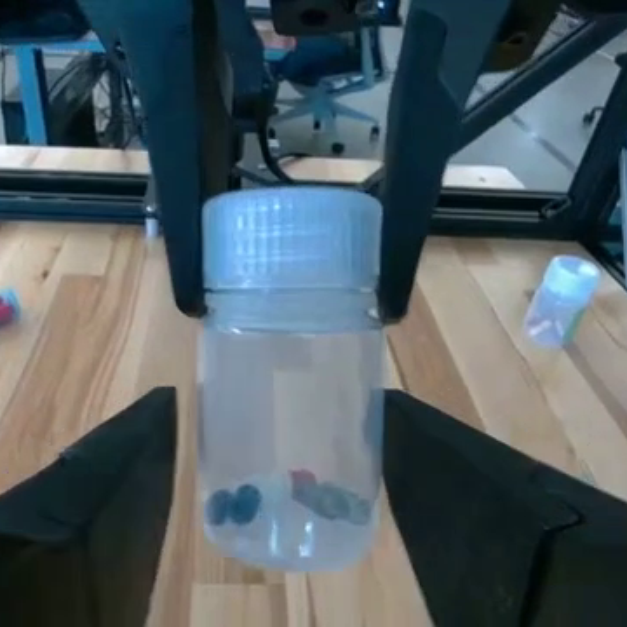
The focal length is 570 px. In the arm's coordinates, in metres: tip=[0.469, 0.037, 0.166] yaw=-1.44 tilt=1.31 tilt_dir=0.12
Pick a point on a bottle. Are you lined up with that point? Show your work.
Bottle: pixel (293, 401)
Going straight down, the gripper lands at: (287, 416)
Offset right in the picture ≈ -0.001 m
Offset up in the picture ≈ -0.011 m (measured in the arm's xy plane; from this camera angle, the point appears above the landing spot)
Picture right, in the arm's axes = (cos(yaw), sin(yaw)) = (cos(-1.44), sin(-1.44)) = (0.130, -0.991)
Picture up, in the arm's axes = (-sin(yaw), cos(yaw)) = (0.991, 0.130)
Move = offset right × picture right + offset up × picture up = -0.001 × (0.130, -0.991) + (-0.011) × (0.991, 0.130) = (-0.011, 0.000) m
Target = tip + move = (0.469, 0.037) + (-0.011, 0.000) = (0.458, 0.037) m
Distance to move = √((-0.011)² + 0.000²) = 0.011 m
Lined up (within 0.02 m)? 0.011 < 0.02, so yes
